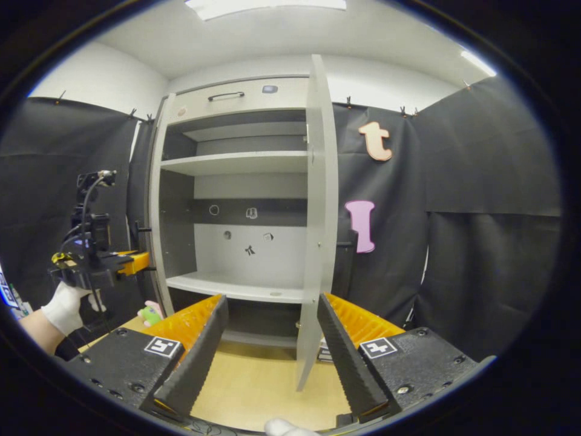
I'd like the distance from the camera to the point at 393,197.
1: 0.984 metres
2: 3.844 metres
3: 1.945 metres
4: 0.498 metres
1
is the point at 353,120 further away than 0.5 metres from cam
1: No
2: Yes
2
Can you see whether the point at 371,91 or the point at 246,192 is farther from the camera?
1: the point at 246,192
2: the point at 371,91
2
The point at 184,233 and the point at 420,126: which one is nearer to the camera?
1: the point at 420,126
2: the point at 184,233
2
please estimate depth for the point at 249,120
1: 0.246 metres
2: 0.365 metres
3: 0.540 metres
3
Determine the distance from the point at 184,233 to the point at 246,192.
1: 0.688 metres
2: 0.317 metres
3: 0.146 metres
2
What's the spatial distance between the point at 353,120 and the point at 393,197?
1: 0.149 metres
2: 0.289 metres
3: 0.560 metres
3
